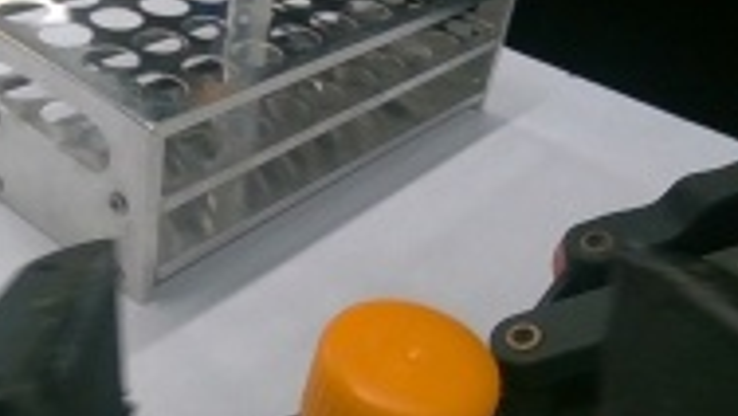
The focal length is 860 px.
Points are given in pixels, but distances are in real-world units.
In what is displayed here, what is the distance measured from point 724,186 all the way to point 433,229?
237 mm

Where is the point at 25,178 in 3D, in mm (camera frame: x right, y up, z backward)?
(-129, 11, -310)

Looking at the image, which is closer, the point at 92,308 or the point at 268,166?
the point at 92,308

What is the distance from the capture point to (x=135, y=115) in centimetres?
25.9

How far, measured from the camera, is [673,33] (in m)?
1.071

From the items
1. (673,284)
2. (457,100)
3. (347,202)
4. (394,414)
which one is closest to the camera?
(394,414)

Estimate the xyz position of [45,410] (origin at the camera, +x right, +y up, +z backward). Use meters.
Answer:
(-0.034, -0.021, -0.086)

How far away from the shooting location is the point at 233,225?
322 mm

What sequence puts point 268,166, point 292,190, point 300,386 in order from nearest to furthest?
point 300,386 → point 268,166 → point 292,190

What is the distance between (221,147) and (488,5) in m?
0.177

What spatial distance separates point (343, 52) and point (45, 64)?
10.8 cm

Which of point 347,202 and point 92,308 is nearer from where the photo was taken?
point 92,308

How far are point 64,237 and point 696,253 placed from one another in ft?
0.792

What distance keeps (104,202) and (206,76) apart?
0.055 m

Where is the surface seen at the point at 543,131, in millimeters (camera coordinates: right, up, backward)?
(89, 39, -460)

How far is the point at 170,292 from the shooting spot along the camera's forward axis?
304mm

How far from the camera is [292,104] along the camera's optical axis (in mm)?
317

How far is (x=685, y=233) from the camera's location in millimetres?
129

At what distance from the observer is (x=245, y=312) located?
0.302 m

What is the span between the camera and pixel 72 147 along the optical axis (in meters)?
0.287

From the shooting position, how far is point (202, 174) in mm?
288

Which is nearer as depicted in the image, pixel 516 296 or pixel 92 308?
pixel 92 308

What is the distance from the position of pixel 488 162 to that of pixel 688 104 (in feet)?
2.442
